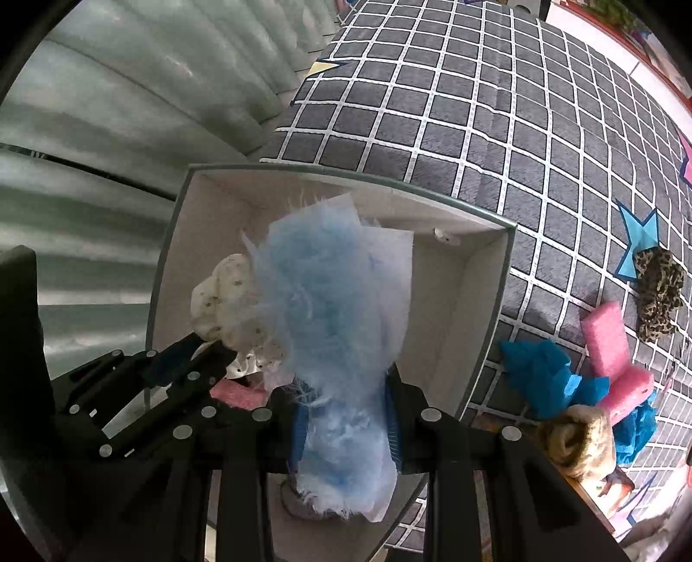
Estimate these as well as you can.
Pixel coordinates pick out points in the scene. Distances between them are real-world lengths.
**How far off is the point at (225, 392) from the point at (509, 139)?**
~13.5 in

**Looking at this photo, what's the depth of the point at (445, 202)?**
~4.4 in

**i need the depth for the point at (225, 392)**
~7.9 in

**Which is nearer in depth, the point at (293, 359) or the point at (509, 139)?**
the point at (293, 359)

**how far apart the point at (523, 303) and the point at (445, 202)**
~5.2 in

